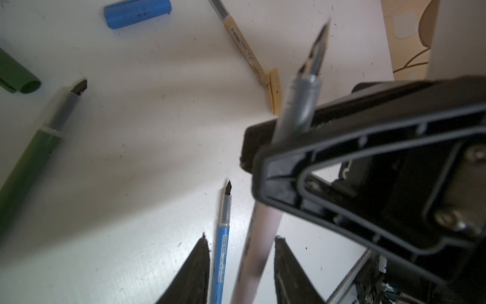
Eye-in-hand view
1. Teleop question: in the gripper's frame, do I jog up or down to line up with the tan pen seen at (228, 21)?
up
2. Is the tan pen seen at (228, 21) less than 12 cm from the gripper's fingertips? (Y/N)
N
